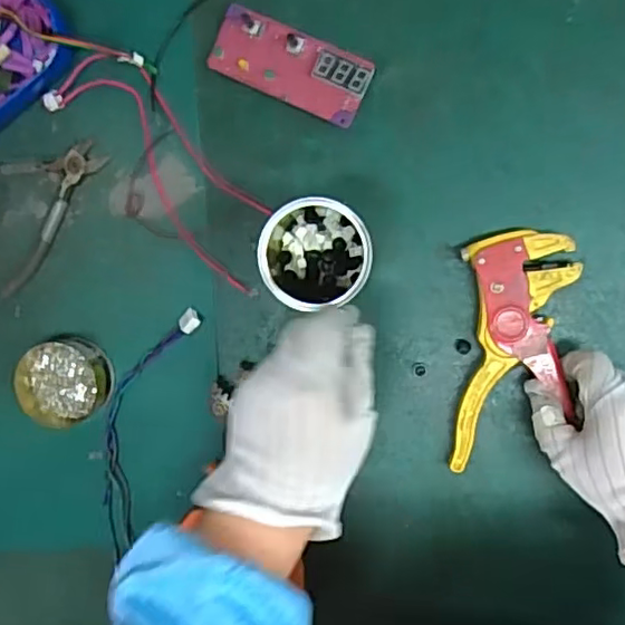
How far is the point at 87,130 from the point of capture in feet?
1.72

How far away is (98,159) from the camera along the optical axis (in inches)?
20.49

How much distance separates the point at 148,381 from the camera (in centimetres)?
52.1

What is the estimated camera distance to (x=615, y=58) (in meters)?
0.47

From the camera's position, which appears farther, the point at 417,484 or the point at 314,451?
the point at 417,484

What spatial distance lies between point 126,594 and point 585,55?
445 mm

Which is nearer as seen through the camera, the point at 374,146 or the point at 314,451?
the point at 314,451

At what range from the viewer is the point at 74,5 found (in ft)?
1.70

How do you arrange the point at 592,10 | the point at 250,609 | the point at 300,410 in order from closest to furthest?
the point at 250,609 < the point at 300,410 < the point at 592,10

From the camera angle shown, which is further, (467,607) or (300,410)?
(467,607)

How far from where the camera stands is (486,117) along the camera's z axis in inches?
18.87

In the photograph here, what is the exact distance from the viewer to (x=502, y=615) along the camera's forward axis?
49.4 cm

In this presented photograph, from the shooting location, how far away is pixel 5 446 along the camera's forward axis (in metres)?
0.56

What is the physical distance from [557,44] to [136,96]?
0.998ft

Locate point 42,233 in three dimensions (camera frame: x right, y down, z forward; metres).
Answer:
(-0.210, -0.061, 0.523)

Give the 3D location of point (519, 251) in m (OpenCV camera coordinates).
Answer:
(0.140, -0.041, 0.461)

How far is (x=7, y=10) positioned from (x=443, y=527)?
0.51 m

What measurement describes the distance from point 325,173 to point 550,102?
0.16 m

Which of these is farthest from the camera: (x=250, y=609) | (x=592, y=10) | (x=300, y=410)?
(x=592, y=10)

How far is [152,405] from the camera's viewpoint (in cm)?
52.4

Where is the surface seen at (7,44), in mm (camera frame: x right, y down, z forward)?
(-234, -205, 516)

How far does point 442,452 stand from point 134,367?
0.793 ft

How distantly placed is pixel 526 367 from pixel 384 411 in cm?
10.6
